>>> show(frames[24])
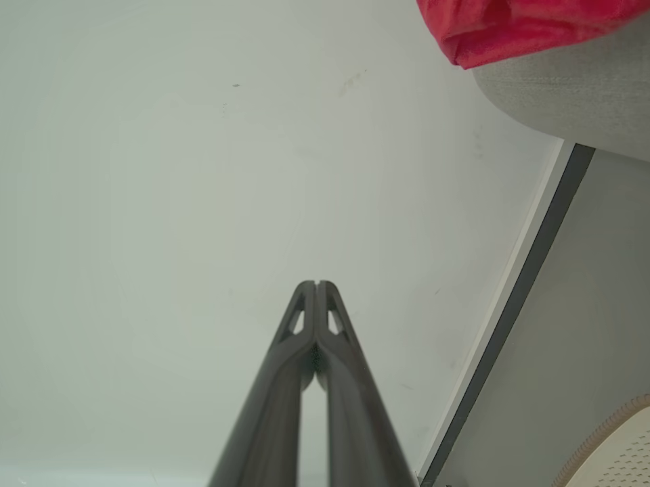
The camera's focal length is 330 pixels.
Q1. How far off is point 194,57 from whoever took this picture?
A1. approximately 19.0 inches

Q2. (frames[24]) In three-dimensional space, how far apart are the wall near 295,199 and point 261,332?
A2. approximately 11.7 inches

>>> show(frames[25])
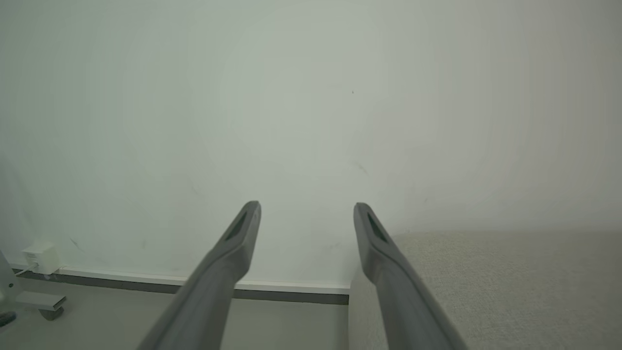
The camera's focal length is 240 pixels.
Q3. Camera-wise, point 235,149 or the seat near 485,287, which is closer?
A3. the seat near 485,287

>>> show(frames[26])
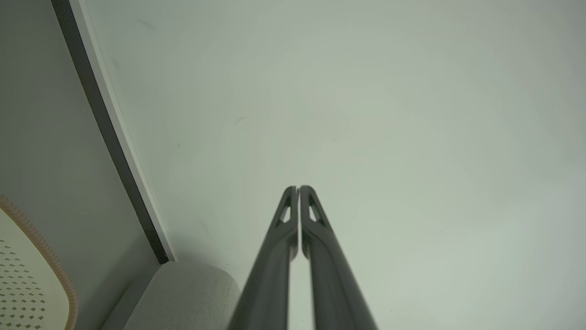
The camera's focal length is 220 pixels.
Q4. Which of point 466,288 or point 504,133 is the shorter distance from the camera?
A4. point 504,133

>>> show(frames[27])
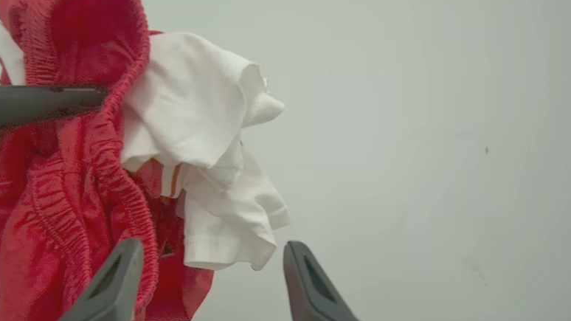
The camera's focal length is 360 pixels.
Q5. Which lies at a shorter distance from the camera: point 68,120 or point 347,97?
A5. point 68,120

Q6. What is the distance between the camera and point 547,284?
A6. approximately 20.6 inches

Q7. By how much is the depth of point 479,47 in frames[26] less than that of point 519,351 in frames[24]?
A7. 8.4 inches

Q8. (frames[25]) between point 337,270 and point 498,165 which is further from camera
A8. point 337,270

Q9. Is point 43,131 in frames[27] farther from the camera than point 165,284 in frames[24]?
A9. no

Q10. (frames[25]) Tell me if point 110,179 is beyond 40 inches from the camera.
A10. no

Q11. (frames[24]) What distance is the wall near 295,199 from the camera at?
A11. approximately 22.6 inches

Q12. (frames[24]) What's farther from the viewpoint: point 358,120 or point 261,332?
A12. point 261,332

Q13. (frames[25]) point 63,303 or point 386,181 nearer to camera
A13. point 386,181

